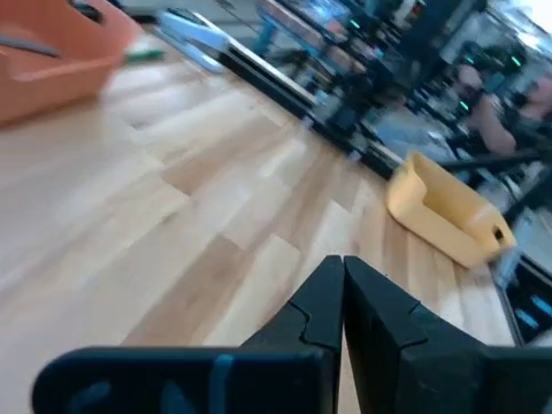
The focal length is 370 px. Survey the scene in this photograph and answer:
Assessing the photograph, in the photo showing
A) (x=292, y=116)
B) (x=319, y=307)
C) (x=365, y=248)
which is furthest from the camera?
(x=292, y=116)

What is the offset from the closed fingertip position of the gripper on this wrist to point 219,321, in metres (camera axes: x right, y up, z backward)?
(-0.063, -0.065, -0.173)

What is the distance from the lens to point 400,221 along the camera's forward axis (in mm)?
567

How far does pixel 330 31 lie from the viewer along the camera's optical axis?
166.8 cm

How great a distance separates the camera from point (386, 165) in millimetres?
671

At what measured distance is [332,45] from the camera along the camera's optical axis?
1.563 meters

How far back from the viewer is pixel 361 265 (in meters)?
0.095

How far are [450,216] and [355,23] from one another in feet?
4.656

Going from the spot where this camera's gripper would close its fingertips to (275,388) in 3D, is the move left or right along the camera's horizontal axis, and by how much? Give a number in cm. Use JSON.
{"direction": "left", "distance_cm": 2.1}

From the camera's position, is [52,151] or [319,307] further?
[52,151]

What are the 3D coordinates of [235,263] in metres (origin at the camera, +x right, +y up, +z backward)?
(-0.035, -0.050, -0.332)

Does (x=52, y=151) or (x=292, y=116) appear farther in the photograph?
(x=292, y=116)

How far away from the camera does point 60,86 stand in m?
0.342

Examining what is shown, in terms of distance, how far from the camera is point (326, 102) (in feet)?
2.387

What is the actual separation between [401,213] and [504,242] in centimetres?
17.7

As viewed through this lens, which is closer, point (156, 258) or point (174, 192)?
point (156, 258)

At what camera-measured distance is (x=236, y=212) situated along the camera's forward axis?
1.272 feet

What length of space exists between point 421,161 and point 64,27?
52.3cm

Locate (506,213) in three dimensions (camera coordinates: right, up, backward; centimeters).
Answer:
(42.2, -1.1, -64.1)

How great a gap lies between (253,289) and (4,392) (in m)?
0.171

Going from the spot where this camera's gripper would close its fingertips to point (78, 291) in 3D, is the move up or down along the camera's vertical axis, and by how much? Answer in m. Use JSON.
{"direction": "down", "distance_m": 0.034}

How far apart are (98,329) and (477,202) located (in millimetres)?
610

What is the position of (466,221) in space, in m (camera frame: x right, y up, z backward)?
(0.343, -0.026, -0.639)

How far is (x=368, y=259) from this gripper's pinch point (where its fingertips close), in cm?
35.5

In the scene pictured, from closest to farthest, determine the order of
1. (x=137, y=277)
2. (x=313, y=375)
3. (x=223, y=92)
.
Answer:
(x=313, y=375), (x=137, y=277), (x=223, y=92)

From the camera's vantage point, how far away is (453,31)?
573 millimetres
